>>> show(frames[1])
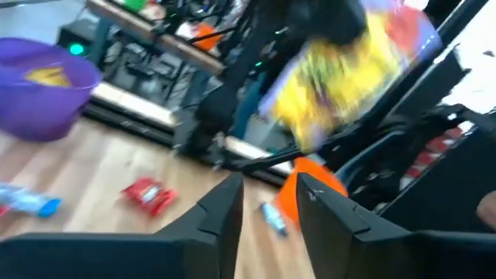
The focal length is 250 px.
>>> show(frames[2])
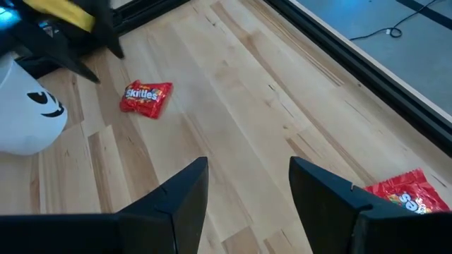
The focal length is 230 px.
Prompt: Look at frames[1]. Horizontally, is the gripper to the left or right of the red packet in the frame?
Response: right

